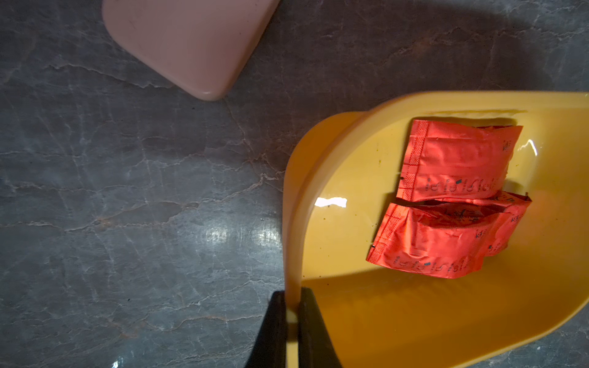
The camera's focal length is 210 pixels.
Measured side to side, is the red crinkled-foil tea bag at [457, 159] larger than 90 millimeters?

no

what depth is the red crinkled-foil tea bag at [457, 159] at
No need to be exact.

138 millimeters

